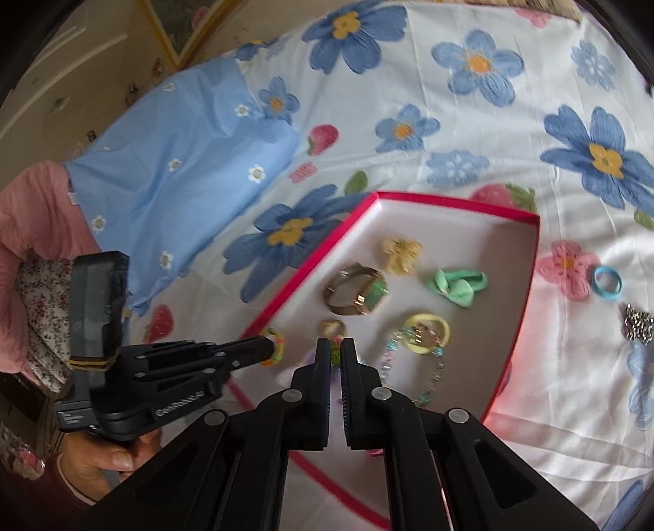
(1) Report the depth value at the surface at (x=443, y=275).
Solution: 19.4 centimetres.
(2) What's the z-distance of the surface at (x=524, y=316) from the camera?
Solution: 12.6 centimetres.
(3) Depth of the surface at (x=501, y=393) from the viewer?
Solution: 12.1 centimetres.
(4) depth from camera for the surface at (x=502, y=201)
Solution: 26.1 centimetres.
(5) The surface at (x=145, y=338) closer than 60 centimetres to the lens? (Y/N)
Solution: Y.
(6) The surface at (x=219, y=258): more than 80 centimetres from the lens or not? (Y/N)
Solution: N.
